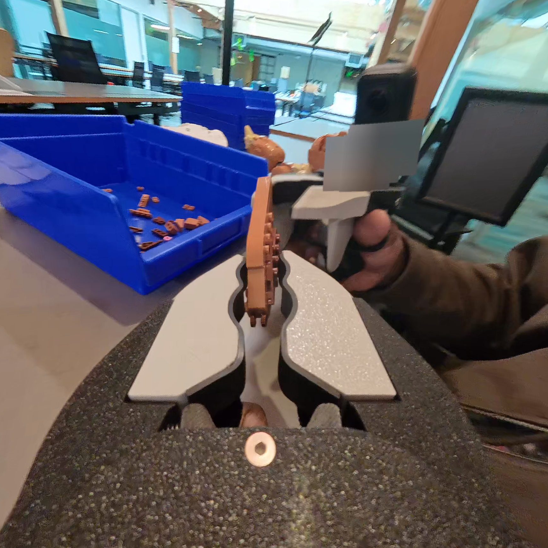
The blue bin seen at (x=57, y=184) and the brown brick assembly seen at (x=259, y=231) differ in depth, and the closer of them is the brown brick assembly.
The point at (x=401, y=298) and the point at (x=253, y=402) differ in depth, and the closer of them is the point at (x=253, y=402).
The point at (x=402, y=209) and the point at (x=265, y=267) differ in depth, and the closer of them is the point at (x=265, y=267).
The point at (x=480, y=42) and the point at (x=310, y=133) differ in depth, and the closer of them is the point at (x=310, y=133).
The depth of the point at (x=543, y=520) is 14.7 cm.
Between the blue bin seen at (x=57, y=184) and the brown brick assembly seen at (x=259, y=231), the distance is 19.1 cm.
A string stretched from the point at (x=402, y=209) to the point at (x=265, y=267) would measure 169.6 cm.
